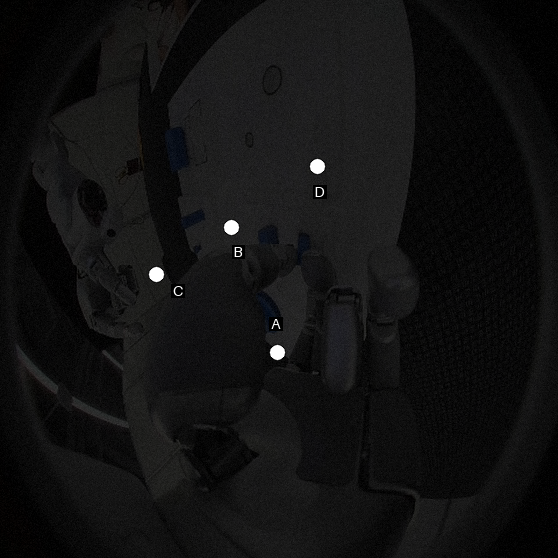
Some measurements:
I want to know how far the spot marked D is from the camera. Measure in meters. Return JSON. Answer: {"answer_m": 0.108}
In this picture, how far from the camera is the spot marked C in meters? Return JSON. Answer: {"answer_m": 1.540}
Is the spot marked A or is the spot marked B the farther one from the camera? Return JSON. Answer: {"answer": "spot marked A"}
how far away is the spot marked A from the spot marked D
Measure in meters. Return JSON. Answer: {"answer_m": 0.275}
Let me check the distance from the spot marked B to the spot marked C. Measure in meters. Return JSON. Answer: {"answer_m": 1.943}
